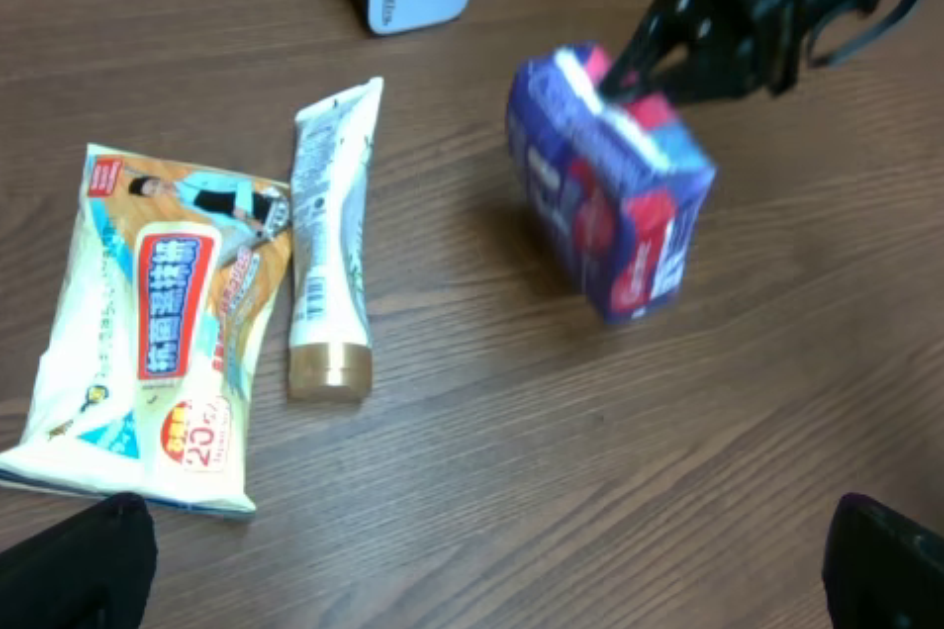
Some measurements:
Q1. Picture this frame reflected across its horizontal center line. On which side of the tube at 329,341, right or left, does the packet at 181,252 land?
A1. Left.

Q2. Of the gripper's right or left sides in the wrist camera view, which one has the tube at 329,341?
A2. Left.

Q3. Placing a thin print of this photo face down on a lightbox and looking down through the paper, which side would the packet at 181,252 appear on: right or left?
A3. Right.

